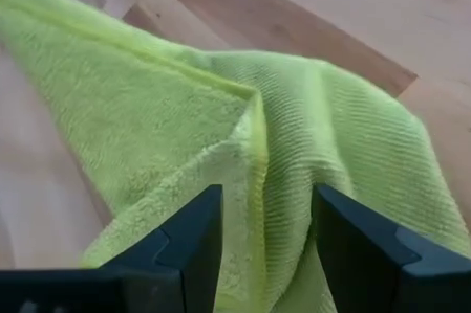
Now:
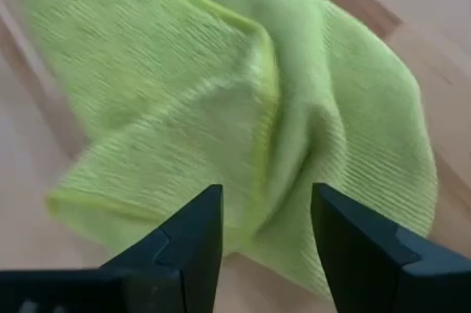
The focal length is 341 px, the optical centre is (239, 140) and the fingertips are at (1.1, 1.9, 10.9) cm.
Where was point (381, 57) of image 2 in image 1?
[384, 107]
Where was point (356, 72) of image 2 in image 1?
[359, 125]
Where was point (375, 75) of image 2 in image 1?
[379, 126]
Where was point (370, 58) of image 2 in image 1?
[373, 109]
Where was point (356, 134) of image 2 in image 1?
[364, 187]
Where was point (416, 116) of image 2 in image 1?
[429, 162]
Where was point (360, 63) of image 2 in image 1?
[362, 116]
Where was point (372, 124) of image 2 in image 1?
[381, 175]
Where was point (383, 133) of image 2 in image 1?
[394, 183]
